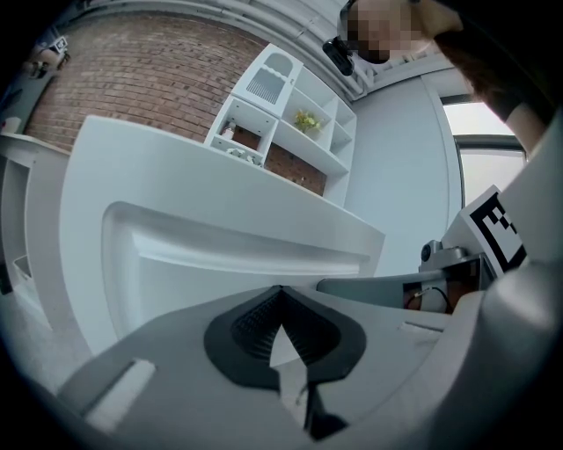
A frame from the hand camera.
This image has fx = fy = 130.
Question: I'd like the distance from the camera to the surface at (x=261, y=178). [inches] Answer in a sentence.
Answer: The camera is 3.8 inches from the surface at (x=261, y=178).

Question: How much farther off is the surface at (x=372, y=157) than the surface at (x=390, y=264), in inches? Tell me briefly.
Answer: About 11.2 inches further away.

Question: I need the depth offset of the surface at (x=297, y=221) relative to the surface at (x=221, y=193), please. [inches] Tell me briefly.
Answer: Estimated 1.1 inches.

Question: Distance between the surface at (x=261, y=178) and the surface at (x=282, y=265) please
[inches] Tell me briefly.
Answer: ~3.0 inches

